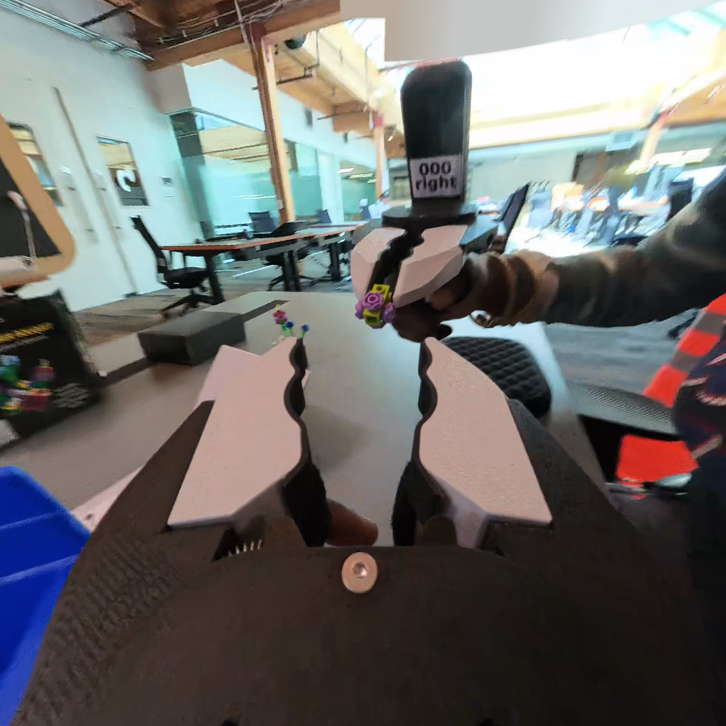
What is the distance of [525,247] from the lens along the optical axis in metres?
4.995

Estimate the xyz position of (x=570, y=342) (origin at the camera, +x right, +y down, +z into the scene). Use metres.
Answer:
(1.429, -0.139, 2.095)

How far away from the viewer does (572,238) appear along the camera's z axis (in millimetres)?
4903

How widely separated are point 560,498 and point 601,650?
0.027 meters

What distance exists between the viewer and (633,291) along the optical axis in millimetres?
296

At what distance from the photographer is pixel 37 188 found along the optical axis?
0.407 meters

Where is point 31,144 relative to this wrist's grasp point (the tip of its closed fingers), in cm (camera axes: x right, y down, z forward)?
(-359.4, -236.6, 316.4)

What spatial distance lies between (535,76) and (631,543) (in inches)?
272.92

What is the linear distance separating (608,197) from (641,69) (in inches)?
96.13

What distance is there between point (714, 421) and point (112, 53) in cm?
640.8

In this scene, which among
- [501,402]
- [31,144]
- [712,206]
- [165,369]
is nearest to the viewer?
[501,402]

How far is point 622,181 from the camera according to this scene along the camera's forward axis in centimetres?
480.8

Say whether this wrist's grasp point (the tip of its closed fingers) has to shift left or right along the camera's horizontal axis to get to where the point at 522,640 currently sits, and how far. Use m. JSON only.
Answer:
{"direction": "right", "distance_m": 0.023}

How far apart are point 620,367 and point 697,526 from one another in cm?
202.1

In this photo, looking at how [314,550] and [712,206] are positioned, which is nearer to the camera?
[314,550]

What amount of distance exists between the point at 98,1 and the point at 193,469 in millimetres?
6328

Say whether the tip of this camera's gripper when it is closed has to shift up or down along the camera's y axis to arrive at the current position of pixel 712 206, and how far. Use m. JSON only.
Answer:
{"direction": "up", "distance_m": 0.121}

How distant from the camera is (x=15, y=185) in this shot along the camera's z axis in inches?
15.18

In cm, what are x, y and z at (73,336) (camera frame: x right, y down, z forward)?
(-32.9, -3.0, 34.6)

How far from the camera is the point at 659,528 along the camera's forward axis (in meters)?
0.201

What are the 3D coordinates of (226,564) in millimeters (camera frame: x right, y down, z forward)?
(-23, 33, 50)

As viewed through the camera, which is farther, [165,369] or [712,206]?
[165,369]

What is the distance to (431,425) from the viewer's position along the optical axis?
8.2 cm

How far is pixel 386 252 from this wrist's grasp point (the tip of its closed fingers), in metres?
0.065

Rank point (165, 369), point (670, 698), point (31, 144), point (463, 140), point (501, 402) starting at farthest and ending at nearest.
point (31, 144), point (165, 369), point (463, 140), point (501, 402), point (670, 698)

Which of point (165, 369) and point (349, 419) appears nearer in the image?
point (349, 419)

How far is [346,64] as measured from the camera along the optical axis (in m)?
4.894
